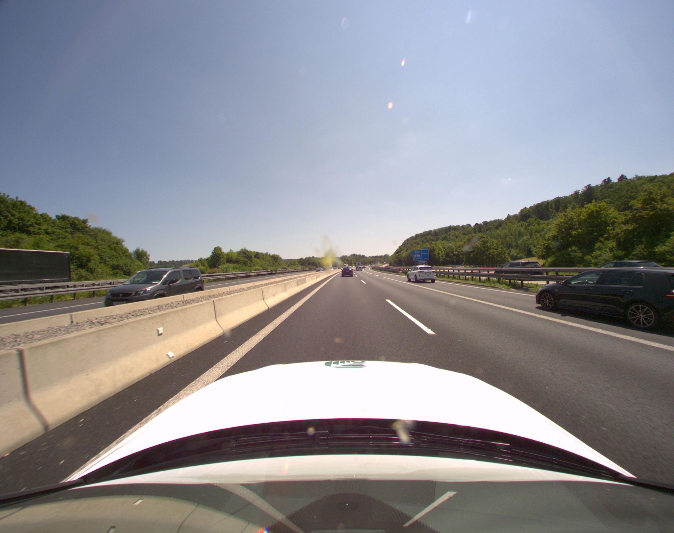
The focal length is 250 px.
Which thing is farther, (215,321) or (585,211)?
(585,211)

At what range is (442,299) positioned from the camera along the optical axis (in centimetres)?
1146

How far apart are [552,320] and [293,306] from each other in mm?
8394

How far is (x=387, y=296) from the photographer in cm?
1339

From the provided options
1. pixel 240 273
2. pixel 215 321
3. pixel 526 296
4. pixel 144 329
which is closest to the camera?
pixel 144 329

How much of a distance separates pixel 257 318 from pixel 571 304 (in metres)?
9.58

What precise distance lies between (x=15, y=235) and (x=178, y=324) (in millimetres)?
50705

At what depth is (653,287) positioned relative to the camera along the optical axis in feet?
18.7

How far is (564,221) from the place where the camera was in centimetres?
3472

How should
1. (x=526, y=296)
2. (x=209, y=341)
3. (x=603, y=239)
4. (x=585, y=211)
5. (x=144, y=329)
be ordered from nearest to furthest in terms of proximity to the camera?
(x=144, y=329) < (x=209, y=341) < (x=526, y=296) < (x=603, y=239) < (x=585, y=211)

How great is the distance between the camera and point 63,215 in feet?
154

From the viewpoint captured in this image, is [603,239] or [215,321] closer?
[215,321]

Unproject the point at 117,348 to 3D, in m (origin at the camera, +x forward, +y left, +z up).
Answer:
(3.37, 2.99, -1.09)

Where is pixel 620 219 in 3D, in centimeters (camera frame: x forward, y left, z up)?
(2835, -3129, 501)

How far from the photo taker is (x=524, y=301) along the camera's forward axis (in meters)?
10.7

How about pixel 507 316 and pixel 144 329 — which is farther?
pixel 507 316

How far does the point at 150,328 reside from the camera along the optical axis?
13.1 feet

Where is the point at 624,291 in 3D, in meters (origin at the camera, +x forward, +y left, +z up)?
(6.25, -7.01, -0.64)

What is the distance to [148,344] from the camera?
388cm

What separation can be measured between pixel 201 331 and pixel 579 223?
46.4 meters

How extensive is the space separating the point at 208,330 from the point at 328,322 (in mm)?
2962

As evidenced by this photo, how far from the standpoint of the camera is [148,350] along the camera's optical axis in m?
3.87

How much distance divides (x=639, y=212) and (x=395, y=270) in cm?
3841
